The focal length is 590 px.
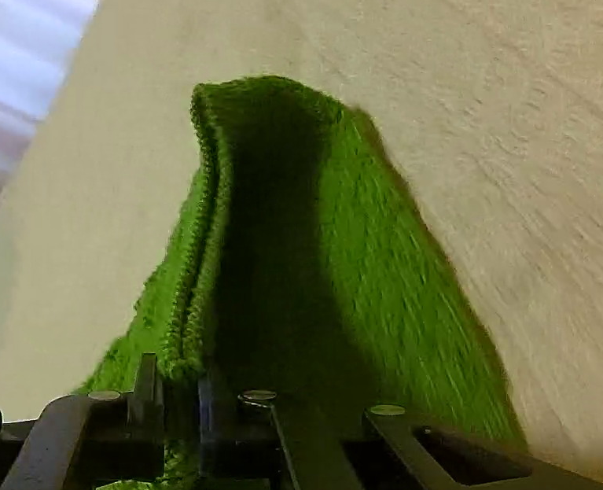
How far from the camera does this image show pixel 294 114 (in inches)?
8.98

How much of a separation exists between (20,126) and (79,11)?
45.5 cm

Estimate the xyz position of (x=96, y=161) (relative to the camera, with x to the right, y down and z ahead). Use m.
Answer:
(-0.196, -0.080, 0.538)

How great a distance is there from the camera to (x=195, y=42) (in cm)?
42.9

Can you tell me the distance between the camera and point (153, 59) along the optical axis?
19.78 inches

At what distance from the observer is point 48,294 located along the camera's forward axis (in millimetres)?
521

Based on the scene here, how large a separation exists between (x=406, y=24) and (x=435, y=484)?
0.196 m

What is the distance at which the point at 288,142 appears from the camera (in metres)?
0.228

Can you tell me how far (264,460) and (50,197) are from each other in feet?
2.080

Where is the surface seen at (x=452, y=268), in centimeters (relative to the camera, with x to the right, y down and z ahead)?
(4.2, 0.7, 16.1)

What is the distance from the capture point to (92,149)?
56.4 centimetres

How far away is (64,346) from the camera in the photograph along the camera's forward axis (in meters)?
0.432

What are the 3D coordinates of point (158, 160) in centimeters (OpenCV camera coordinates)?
(-10.1, -6.1, 41.0)

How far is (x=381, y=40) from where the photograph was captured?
23.9 centimetres

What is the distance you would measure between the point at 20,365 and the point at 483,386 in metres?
0.499

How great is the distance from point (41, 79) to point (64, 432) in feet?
6.371

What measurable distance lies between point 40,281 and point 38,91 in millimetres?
1467

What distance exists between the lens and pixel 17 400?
487mm
